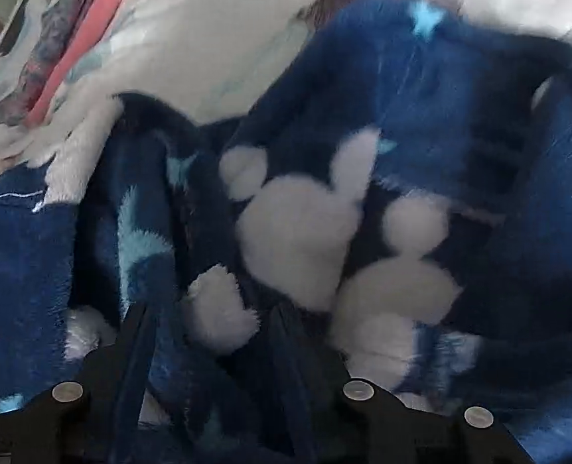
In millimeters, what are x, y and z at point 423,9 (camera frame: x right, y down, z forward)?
(64, -94, 153)

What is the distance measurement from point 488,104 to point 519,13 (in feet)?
0.276

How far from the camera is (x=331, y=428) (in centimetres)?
7.3

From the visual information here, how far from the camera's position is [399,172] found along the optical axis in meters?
0.149

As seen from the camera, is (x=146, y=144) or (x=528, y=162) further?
(x=146, y=144)

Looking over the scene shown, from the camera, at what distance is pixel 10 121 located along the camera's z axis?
1.467 ft

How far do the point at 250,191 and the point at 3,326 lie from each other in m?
0.110

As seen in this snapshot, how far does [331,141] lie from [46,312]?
0.125 m

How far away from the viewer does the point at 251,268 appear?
150 millimetres

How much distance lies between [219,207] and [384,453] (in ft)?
0.355

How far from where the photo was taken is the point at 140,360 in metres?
0.089

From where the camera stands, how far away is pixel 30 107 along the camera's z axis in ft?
1.370

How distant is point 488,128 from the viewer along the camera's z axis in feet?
0.462

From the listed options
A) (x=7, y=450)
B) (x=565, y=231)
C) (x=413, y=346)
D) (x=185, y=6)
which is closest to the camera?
(x=7, y=450)

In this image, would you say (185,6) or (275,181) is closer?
(275,181)

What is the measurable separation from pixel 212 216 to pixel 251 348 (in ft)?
0.162

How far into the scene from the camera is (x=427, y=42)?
15.7cm

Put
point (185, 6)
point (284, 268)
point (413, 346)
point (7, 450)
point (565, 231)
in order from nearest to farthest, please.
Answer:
point (7, 450) < point (565, 231) < point (413, 346) < point (284, 268) < point (185, 6)

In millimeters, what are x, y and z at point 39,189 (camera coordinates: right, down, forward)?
(-97, -16, 141)

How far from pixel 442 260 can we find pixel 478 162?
4.0 centimetres

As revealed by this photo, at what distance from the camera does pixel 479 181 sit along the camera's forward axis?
137mm

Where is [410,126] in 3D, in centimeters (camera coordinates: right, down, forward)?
(5.0, -4.0, 15.4)

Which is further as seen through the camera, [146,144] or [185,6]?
[185,6]
